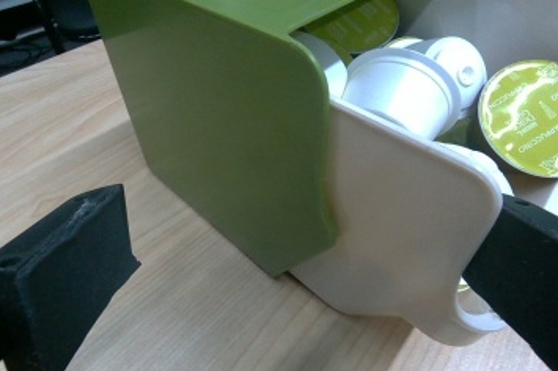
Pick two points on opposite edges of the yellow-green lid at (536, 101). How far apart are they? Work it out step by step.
Real size ≈ 5.2 cm
Edges: (536, 60), (536, 175)
Size in the image = 175 − 60 = 115 px
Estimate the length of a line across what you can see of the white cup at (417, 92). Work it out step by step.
Real size ≈ 5.3 cm
Edges: (352, 62), (459, 112)
Size in the image = √((459 − 352)² + (112 − 62)²) = 118 px
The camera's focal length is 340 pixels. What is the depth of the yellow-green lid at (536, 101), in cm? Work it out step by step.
Distance from the camera = focal length × real size ÷ size in the image = 340 × 5.2 ÷ 115 = 15.4 cm
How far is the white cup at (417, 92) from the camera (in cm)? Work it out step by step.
Distance from the camera = focal length × real size ÷ size in the image = 340 × 5.3 ÷ 118 = 15.3 cm
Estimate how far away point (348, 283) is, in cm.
14.0
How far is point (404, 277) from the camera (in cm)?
9.8
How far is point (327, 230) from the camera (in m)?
0.118
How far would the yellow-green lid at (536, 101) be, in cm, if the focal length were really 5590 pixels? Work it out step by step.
Distance from the camera = focal length × real size ÷ size in the image = 5590 × 5.2 ÷ 115 = 252.8 cm
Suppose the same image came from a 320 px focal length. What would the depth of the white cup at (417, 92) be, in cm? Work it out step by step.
Distance from the camera = focal length × real size ÷ size in the image = 320 × 5.3 ÷ 118 = 14.4 cm
